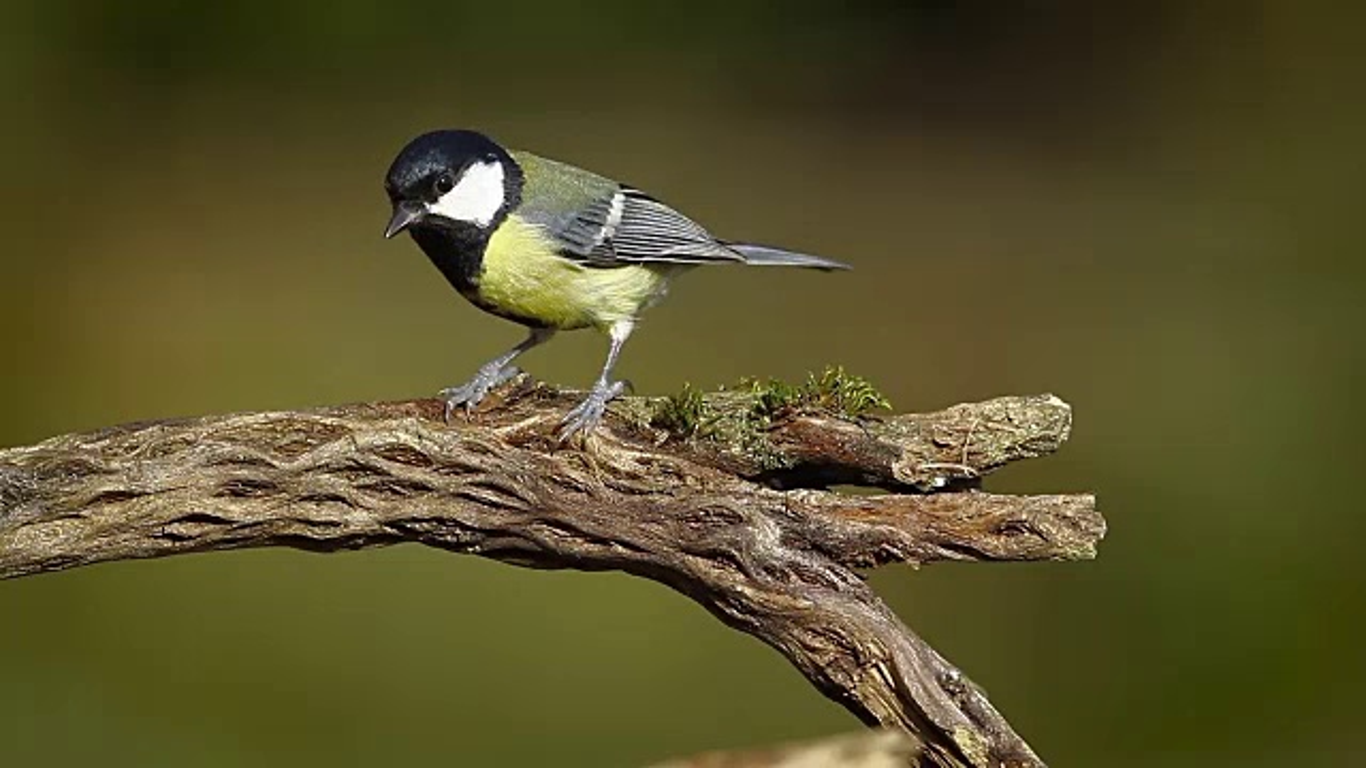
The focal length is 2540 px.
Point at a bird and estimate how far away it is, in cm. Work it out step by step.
Pixel: (551, 248)
Edge pixels: (389, 197), (846, 265)
Size in the image = sqrt((846 - 389)^2 + (265 - 197)^2) = 462 px
True size: about 12.5 cm
Distance from the camera = focal length * true size / size in the image = 2540 * 12.5 / 462 = 68.7 cm
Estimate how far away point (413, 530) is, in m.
0.589
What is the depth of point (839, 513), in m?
0.588
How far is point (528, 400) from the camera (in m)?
0.638
